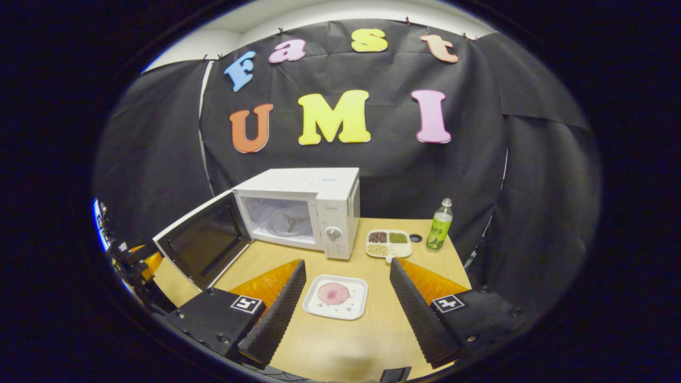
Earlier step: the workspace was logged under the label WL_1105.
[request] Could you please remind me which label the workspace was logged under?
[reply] The workspace was logged under the label WL_1105.
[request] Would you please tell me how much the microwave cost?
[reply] Can't tell from the photo.
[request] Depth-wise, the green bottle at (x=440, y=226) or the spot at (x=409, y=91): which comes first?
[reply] The green bottle at (x=440, y=226).
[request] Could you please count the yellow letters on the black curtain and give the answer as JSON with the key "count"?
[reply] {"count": 2}
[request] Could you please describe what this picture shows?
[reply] A fisheye view shows two gripper jaws over a wooden table with an open white microwave, a white tray holding something round and pink, a divided dish of food and a bottle, in front of black curtains with colourful letters.
